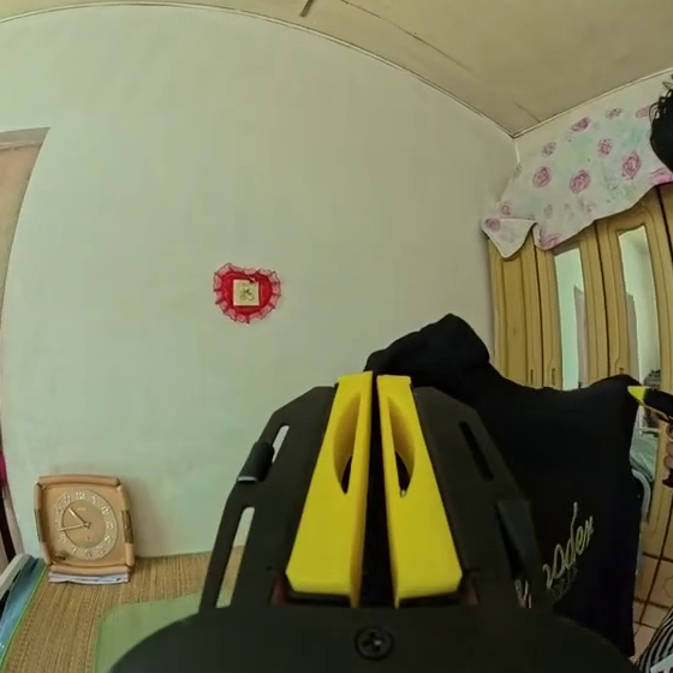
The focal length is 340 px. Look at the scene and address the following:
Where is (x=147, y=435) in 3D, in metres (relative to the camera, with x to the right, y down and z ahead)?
(-0.713, 0.340, 1.126)

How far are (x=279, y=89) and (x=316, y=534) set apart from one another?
6.557 feet

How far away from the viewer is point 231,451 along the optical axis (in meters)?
1.252

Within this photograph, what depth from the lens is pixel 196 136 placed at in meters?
1.339

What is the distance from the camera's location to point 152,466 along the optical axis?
111.2 cm

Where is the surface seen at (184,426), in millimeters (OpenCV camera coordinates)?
(-582, 318, 1191)

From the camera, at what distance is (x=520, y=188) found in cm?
174.8

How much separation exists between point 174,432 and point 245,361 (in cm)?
38.9

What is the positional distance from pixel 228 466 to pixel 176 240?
912 millimetres

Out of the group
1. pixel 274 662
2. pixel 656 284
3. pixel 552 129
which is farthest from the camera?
pixel 552 129

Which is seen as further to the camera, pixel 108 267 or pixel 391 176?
pixel 391 176

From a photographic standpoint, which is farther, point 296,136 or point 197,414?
point 296,136

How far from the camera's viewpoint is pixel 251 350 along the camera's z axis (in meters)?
1.349

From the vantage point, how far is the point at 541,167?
1.617m

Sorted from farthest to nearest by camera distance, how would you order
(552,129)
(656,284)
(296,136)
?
(552,129) → (296,136) → (656,284)

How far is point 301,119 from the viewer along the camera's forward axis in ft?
5.113

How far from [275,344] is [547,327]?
1.380 m

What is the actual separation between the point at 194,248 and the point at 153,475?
88.3 cm

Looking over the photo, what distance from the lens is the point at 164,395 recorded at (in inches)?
46.34

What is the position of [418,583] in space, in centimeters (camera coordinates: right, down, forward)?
(1.5, 4.8, 5.3)

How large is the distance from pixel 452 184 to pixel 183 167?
150.4 centimetres

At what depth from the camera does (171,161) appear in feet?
4.221

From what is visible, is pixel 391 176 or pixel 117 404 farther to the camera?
pixel 391 176
